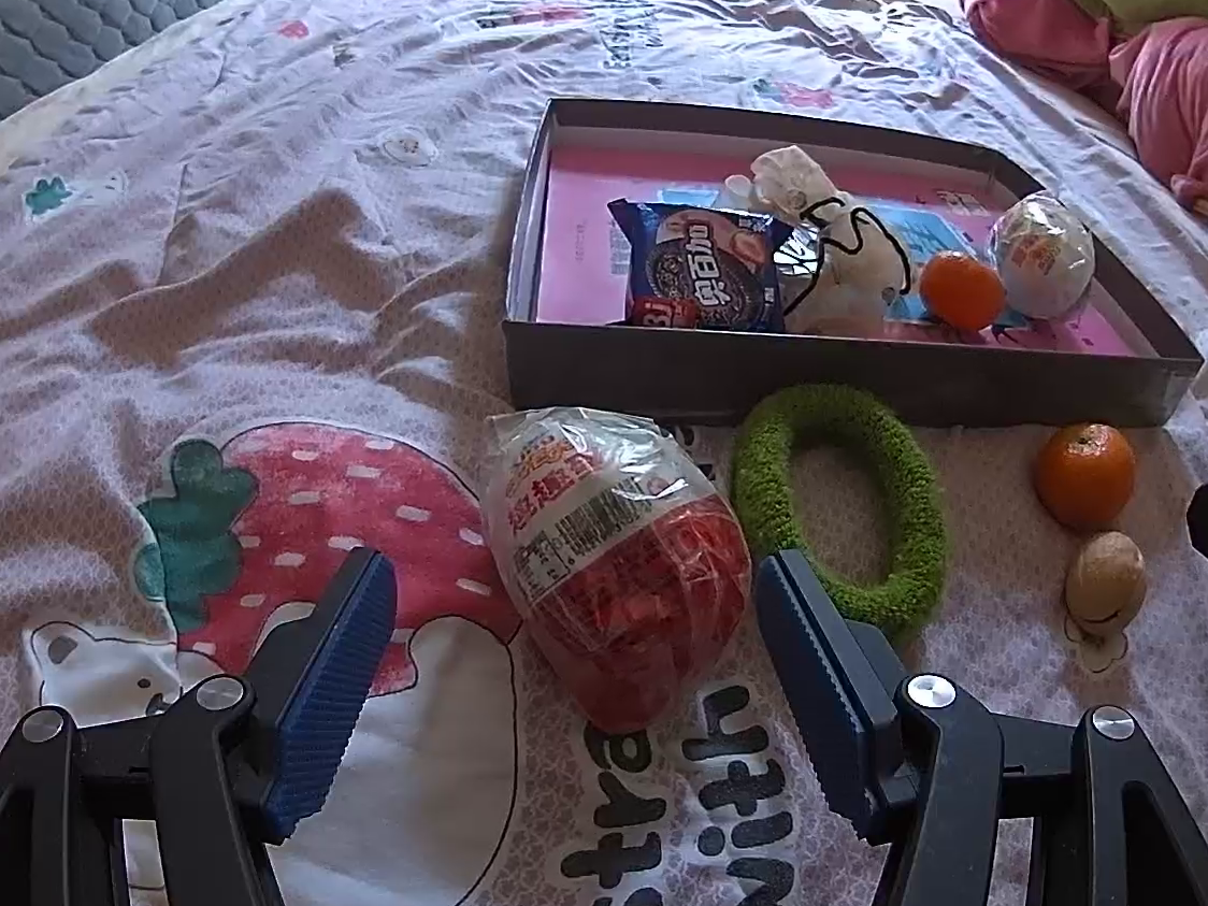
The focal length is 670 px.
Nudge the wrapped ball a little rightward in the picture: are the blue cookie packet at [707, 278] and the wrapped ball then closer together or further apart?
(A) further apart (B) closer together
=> A
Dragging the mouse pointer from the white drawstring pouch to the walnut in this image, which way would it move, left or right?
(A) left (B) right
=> B
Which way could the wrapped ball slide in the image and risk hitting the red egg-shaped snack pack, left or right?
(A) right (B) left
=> B
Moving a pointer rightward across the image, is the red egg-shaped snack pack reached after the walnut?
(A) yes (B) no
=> B
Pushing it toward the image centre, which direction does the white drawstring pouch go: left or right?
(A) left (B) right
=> A
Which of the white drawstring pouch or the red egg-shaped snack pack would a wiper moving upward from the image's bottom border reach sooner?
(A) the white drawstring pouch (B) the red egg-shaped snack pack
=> B
